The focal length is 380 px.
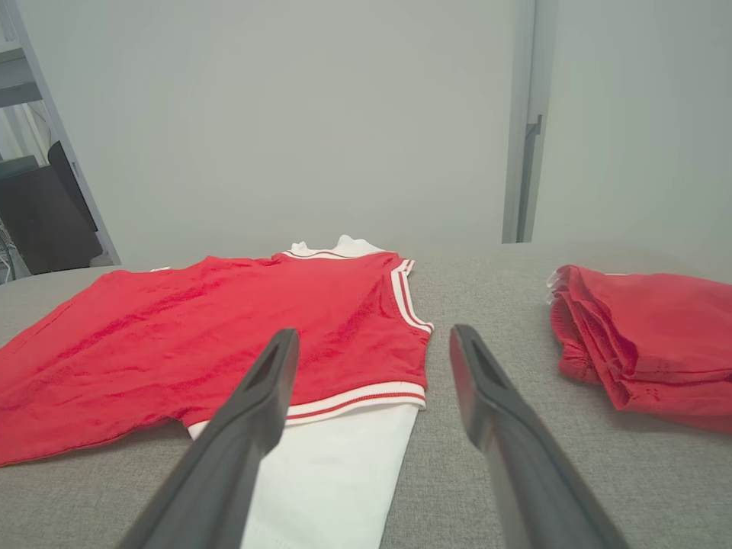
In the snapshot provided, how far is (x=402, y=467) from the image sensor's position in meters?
0.222

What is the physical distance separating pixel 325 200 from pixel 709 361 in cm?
72.6

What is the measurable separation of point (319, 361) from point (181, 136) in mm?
734

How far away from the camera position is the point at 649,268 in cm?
38.8

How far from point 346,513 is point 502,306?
23.3 centimetres

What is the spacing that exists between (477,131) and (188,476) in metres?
0.801

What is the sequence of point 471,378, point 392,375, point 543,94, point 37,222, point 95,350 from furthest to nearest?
1. point 37,222
2. point 543,94
3. point 95,350
4. point 392,375
5. point 471,378

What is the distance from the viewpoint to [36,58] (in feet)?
2.616

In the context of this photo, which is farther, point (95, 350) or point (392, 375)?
point (95, 350)

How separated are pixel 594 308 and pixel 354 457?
0.200m

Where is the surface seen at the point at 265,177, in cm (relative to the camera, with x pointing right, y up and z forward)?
(-22.0, 21.1, 84.2)

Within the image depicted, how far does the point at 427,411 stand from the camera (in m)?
0.254

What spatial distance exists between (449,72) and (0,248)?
148.1 centimetres

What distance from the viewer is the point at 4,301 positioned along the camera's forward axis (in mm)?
556

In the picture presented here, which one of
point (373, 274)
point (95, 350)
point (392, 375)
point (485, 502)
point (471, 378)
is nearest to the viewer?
point (471, 378)

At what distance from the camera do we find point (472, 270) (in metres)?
0.429

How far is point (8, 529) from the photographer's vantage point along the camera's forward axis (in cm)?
22.3

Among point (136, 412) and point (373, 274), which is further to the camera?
point (373, 274)

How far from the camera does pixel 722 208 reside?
29.48 inches

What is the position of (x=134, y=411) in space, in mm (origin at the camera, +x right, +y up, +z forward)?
(-177, -105, 278)

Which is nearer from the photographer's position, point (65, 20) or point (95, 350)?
point (95, 350)

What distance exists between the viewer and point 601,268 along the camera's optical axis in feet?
1.309

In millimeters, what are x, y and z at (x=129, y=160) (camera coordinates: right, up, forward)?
(-534, 256, 864)
